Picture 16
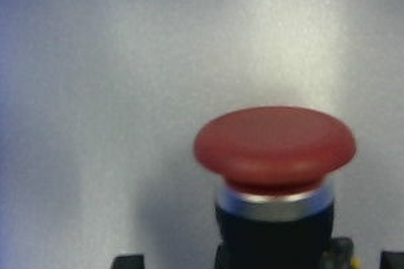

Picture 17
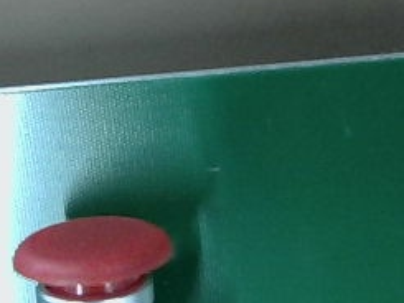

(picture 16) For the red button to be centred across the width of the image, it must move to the left.
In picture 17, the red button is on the left.
